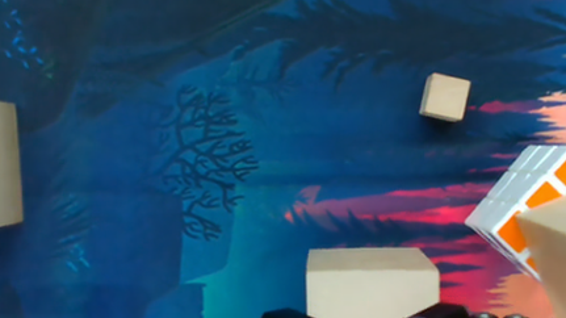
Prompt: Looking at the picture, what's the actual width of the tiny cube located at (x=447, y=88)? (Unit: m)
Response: Close to 0.023 metres.

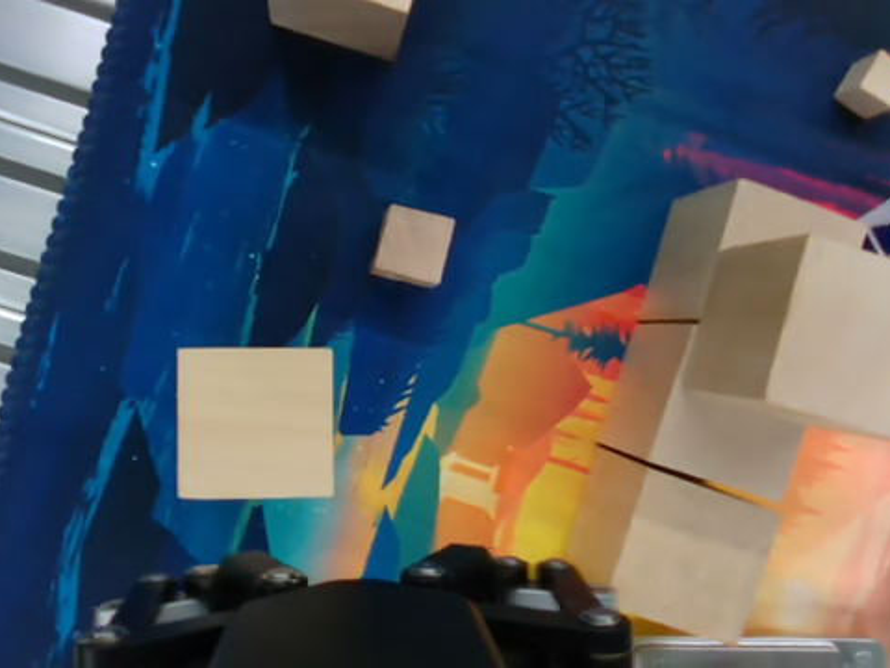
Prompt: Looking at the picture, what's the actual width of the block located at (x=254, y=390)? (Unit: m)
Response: Close to 0.060 metres.

